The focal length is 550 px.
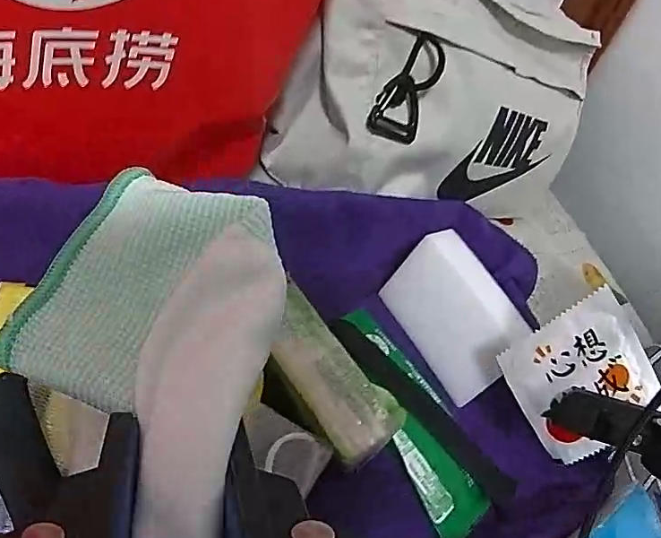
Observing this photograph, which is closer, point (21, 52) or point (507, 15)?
point (21, 52)

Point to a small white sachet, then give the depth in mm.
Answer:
[581,377], 222 mm

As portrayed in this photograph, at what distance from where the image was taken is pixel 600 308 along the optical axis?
21.7 cm

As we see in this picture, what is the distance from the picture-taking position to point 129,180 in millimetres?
149

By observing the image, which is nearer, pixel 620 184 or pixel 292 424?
pixel 292 424

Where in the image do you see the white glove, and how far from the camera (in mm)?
[183,386], 106 mm

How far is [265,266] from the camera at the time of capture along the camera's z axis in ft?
0.42

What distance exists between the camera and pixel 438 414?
0.27 metres

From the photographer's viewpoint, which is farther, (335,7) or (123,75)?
(335,7)

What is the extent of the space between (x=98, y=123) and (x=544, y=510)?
0.934 ft

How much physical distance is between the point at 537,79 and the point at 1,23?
1.171ft

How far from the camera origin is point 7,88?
0.595 feet

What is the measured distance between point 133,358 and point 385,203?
0.755 ft

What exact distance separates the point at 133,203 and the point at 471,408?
224mm

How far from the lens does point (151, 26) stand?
19.5 cm

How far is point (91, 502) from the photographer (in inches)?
3.11

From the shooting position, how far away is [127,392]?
111 millimetres

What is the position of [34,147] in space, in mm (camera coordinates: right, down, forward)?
(-125, -55, 210)

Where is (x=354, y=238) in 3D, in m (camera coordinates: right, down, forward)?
(0.014, -0.017, 0.316)
